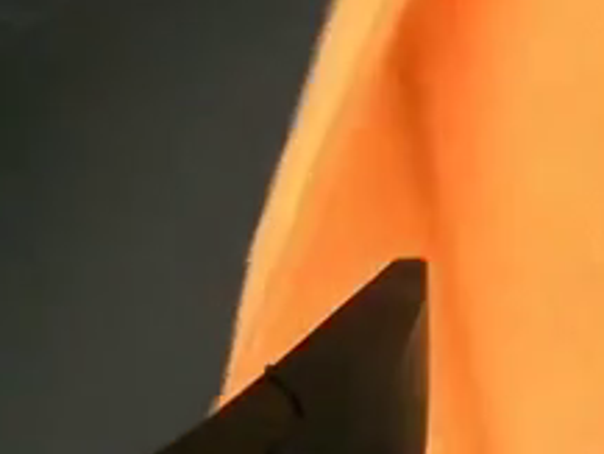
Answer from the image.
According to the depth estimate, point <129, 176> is 23.0 cm from the camera.
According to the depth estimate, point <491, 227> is 19.4 cm from the camera.
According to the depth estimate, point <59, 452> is 23.0 cm from the camera.
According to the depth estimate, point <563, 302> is 19.0 cm from the camera.
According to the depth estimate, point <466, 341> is 19.6 cm from the camera.
